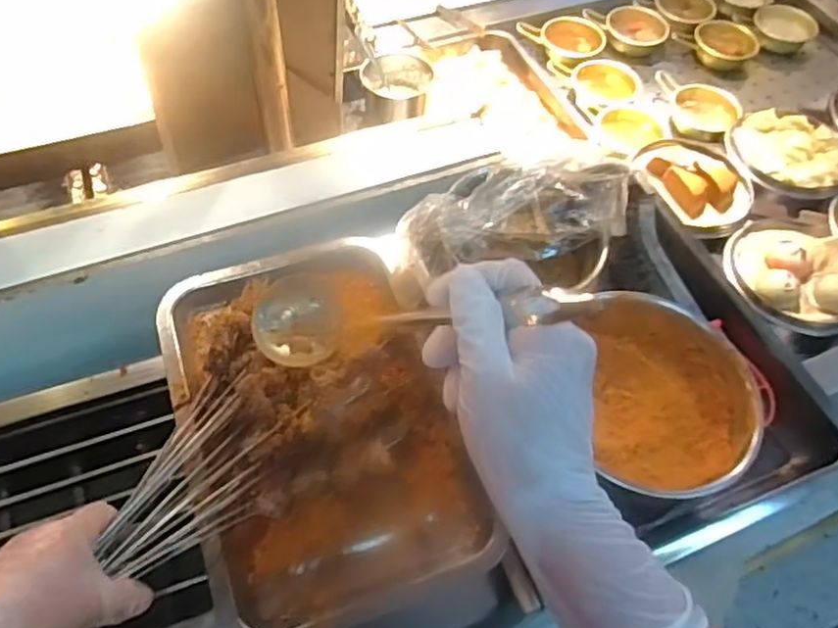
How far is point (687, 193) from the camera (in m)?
0.980
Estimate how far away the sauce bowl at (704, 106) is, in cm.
116.4
